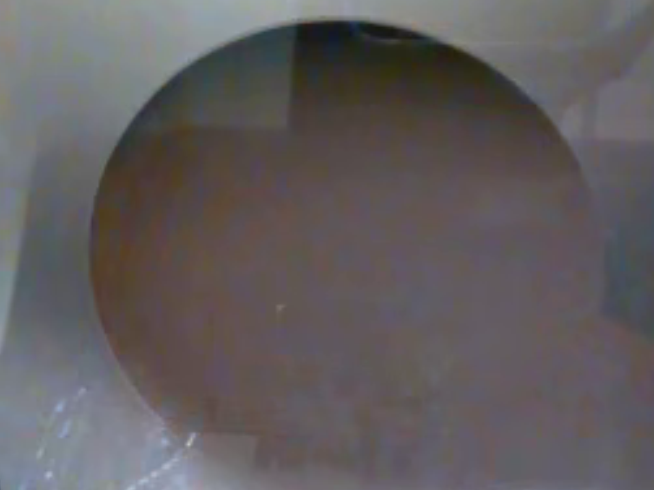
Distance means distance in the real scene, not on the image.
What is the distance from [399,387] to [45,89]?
0.138 ft

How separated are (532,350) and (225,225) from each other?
0.103ft

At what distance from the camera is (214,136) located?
0.075 meters

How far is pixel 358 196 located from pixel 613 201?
0.075 feet

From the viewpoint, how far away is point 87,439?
3.38 inches

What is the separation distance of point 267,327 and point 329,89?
0.076ft

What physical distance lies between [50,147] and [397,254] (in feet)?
0.106

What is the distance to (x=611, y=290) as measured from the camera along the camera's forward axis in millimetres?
78

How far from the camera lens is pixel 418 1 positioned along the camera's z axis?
0.228 ft

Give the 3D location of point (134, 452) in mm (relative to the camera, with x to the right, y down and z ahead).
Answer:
(-19, 21, 86)

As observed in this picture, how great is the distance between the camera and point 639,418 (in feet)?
0.269

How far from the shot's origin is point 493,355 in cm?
8.0

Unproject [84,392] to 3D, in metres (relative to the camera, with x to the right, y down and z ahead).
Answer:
(-0.023, 0.014, 0.084)

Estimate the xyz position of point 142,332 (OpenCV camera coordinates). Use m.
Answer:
(-0.017, 0.008, 0.082)

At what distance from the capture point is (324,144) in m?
0.074

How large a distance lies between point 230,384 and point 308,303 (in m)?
0.012

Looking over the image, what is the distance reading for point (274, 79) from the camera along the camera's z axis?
0.238 feet

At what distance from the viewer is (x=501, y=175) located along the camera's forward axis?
7.5 centimetres
